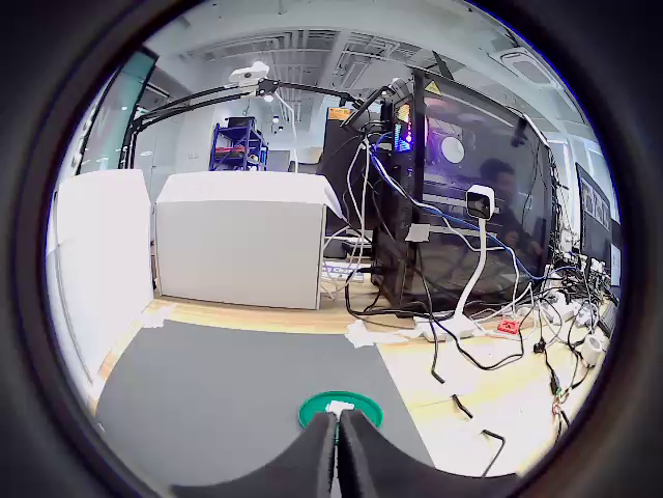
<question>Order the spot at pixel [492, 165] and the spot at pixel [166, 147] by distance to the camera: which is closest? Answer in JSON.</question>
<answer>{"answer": "spot at pixel [492, 165]"}</answer>
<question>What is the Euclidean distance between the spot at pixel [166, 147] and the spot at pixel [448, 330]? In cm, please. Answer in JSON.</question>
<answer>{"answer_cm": 455.4}</answer>
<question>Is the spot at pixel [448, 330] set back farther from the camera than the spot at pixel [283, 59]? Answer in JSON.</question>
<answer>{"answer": false}</answer>
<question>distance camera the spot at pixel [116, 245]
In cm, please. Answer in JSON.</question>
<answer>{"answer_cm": 32.2}</answer>
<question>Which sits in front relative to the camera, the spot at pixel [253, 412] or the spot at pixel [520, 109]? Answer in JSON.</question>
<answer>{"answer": "spot at pixel [253, 412]"}</answer>
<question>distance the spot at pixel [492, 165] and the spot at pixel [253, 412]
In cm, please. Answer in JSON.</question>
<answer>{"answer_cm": 59.3}</answer>
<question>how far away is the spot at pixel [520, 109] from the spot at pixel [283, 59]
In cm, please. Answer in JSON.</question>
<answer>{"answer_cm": 391.4}</answer>
